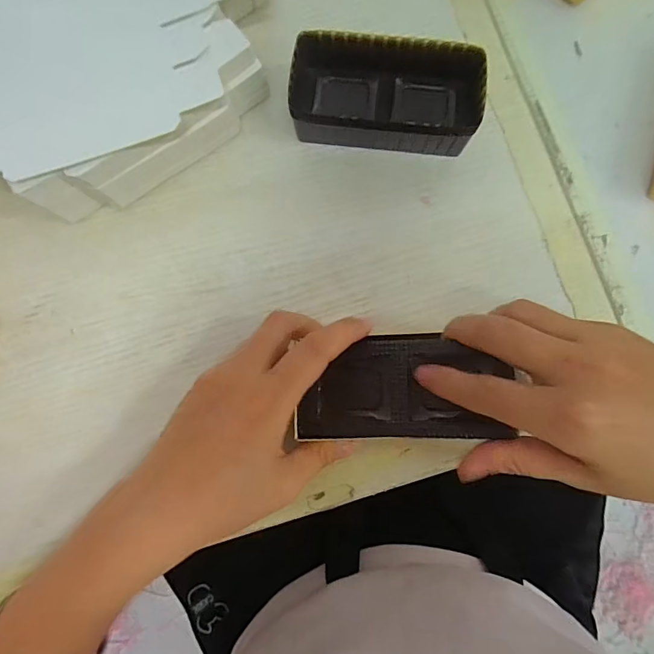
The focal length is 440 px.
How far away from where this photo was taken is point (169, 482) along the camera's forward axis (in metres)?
0.193

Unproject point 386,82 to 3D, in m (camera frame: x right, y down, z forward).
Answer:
(0.038, -0.155, 0.279)

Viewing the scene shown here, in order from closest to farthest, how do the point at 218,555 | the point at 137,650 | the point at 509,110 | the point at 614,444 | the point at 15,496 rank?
the point at 614,444
the point at 15,496
the point at 509,110
the point at 218,555
the point at 137,650

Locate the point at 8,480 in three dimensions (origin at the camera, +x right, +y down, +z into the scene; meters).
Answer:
(-0.188, 0.091, 0.260)

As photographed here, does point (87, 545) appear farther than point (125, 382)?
No

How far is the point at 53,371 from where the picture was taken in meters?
0.270

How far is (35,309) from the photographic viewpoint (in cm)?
27.5

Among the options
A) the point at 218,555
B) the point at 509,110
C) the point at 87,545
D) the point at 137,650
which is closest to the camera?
the point at 87,545

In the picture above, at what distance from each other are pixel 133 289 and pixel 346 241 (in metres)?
0.138

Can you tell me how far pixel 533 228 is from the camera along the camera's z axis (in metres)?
0.280

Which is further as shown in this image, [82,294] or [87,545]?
[82,294]

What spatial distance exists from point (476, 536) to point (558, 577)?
0.259ft

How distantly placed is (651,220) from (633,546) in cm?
92.7

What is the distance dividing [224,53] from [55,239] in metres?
0.155

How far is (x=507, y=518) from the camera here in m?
0.388

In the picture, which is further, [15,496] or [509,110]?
[509,110]

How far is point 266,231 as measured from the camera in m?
0.285

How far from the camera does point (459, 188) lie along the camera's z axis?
0.284m

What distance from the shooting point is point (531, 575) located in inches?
14.73

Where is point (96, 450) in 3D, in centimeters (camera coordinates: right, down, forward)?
(-13.7, 7.4, 26.2)

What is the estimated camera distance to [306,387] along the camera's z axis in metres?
0.210

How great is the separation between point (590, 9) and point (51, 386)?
0.435 metres

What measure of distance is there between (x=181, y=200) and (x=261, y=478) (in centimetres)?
18.5
